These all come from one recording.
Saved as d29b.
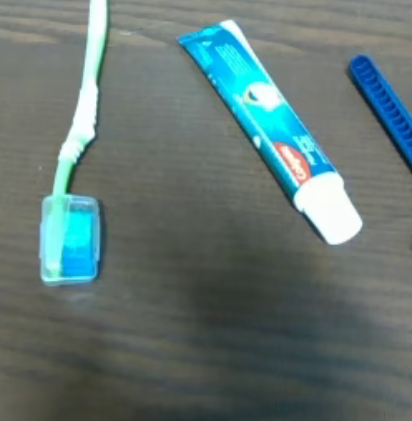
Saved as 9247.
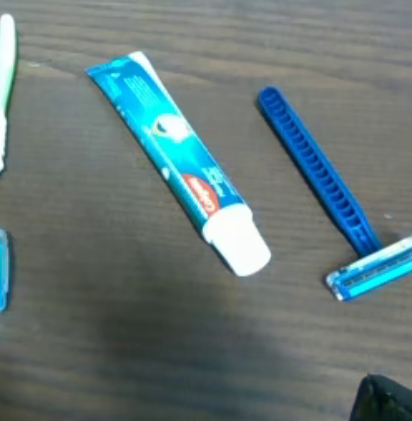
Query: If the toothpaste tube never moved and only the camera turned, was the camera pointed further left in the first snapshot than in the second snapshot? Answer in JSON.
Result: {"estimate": "yes"}
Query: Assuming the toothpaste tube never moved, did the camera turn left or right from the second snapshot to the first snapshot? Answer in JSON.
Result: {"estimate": "left"}
